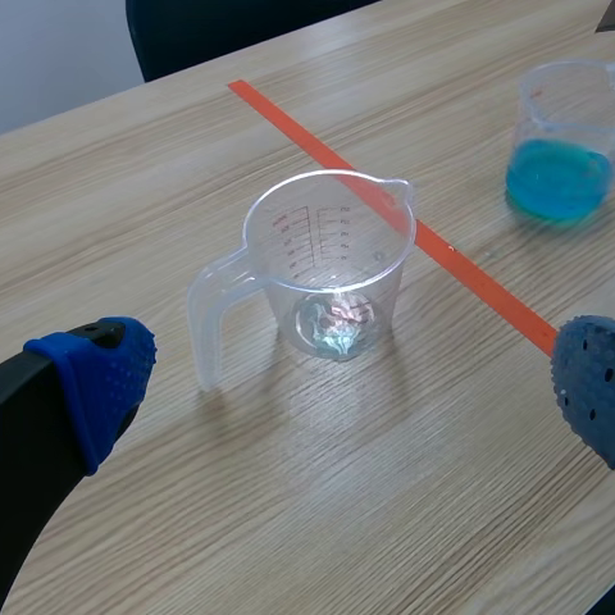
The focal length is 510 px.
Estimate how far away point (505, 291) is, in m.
0.350
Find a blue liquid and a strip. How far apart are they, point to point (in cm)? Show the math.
Blue liquid: at (559, 180), depth ≈ 36.0 cm
Strip: at (513, 310), depth ≈ 34.0 cm
Offset in the image plane ≈ 10.3 cm
Depth offset = 36.0 - 34.0 = 2.0 cm
Total distance = √(offset in the image plane² + depth offset²) = √(10.3² + 2.0²) = 10.5 cm
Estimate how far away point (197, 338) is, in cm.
29.6
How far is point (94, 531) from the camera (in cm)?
26.9
